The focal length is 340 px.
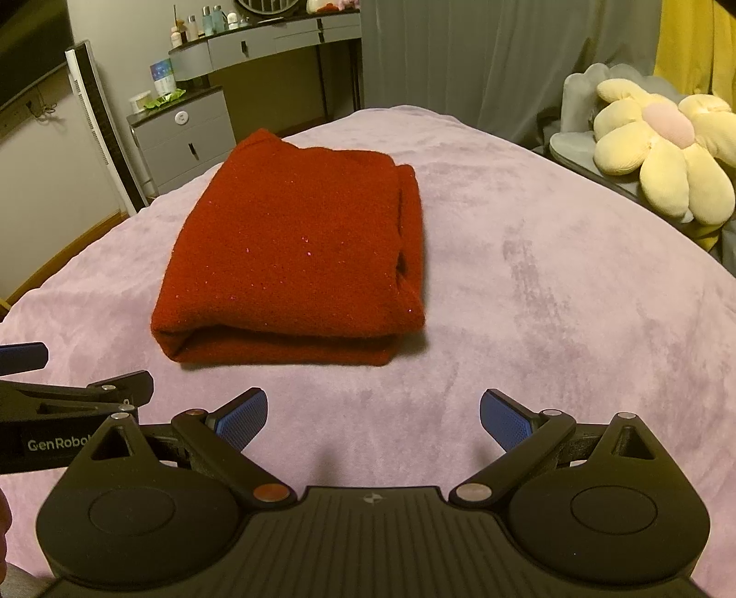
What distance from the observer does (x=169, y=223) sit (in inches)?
16.90

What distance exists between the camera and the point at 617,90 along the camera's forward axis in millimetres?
626

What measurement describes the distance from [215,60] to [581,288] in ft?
4.826

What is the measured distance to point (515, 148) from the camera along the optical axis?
0.533 meters

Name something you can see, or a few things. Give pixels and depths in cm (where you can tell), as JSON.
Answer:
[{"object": "yellow flower-shaped cushion", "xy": [663, 152]}, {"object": "grey bedside cabinet", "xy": [183, 137], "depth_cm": 112.1}]

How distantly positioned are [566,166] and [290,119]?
5.448ft

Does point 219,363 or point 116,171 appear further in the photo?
point 116,171

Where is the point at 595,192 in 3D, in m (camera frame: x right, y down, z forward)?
(0.355, -0.186, 0.438)

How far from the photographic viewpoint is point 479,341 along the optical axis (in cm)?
28.2

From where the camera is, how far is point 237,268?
244 millimetres

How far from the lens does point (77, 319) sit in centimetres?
31.5

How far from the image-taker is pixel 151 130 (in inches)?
39.64

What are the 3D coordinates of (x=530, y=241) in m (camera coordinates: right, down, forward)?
(0.182, -0.079, 0.361)

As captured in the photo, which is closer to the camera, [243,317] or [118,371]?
[243,317]

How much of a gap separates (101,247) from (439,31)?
4.599ft

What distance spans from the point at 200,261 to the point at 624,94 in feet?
3.499

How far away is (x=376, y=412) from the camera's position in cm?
24.9
